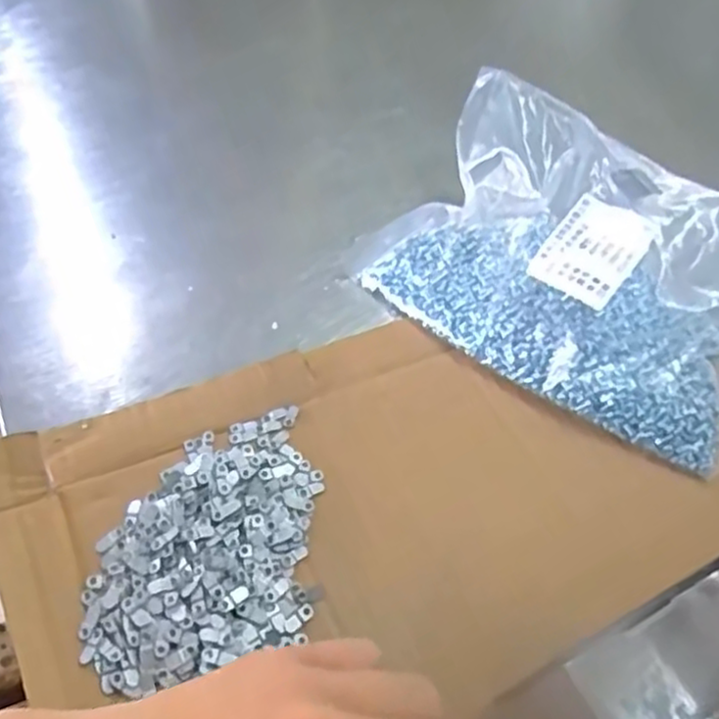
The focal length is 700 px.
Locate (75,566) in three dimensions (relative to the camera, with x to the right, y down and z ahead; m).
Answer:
(-0.110, 0.080, 0.266)

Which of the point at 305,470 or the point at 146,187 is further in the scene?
the point at 146,187

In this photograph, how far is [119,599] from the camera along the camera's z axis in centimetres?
25.9

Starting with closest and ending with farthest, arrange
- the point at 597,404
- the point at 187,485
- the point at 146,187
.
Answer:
1. the point at 187,485
2. the point at 597,404
3. the point at 146,187

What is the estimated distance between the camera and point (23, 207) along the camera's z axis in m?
0.394

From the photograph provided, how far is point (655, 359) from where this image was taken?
339mm

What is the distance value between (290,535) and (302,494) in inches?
0.75

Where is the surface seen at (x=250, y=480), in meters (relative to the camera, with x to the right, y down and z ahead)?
(-0.046, 0.051, 0.294)

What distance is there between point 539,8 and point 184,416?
0.714 metres

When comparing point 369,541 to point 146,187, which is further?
point 146,187

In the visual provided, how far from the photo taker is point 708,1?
2.678 ft

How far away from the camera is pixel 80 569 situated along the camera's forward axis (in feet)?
0.871

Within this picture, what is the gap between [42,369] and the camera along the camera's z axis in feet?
1.087

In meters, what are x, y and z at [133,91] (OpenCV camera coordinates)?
(-0.152, -0.180, 0.460)

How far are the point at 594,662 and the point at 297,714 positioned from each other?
83 millimetres

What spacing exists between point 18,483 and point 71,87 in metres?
0.300

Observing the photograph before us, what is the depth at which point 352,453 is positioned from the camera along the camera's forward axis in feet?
1.029

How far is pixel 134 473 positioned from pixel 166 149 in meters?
0.222

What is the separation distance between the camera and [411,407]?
333 millimetres

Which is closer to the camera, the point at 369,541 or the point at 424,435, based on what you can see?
the point at 369,541

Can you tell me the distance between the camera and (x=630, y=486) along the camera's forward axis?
32.4 cm

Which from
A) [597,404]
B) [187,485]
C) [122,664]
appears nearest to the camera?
[122,664]

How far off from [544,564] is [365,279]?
0.548 feet
